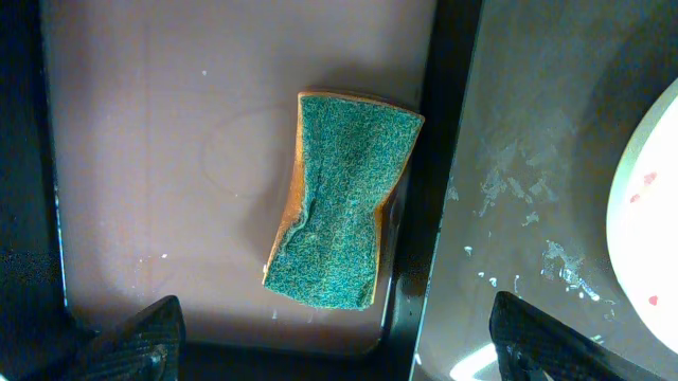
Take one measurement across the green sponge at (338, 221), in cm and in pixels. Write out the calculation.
Actual size ≈ 9.5 cm
Endpoints: (322, 309), (362, 98)
Apparent size = √((362 - 322)² + (309 - 98)²) = 215 px
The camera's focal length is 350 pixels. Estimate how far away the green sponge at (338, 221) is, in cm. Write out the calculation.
Depth = focal length × actual size / apparent size = 350 × 9.5 / 215 = 15.5 cm
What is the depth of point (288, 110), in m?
0.163
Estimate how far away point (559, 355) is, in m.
0.067
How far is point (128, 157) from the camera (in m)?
0.169
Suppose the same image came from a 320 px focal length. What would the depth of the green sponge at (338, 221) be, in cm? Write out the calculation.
Depth = focal length × actual size / apparent size = 320 × 9.5 / 215 = 14.1 cm
